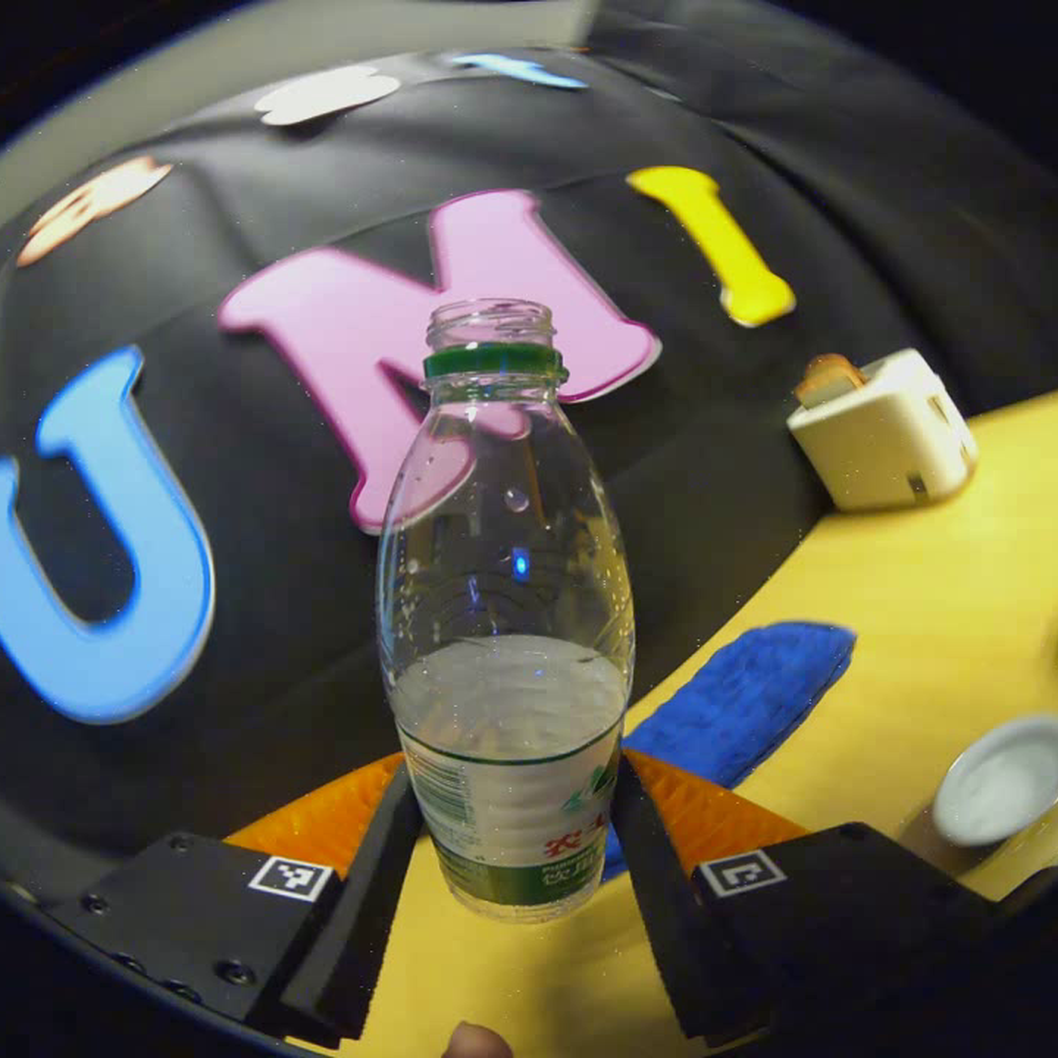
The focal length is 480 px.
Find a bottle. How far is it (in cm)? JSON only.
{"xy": [503, 582], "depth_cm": 8.6}
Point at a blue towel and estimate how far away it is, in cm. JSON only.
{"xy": [711, 732], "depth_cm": 32.6}
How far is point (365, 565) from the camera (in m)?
0.390
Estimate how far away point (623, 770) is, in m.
0.118
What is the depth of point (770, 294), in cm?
50.8
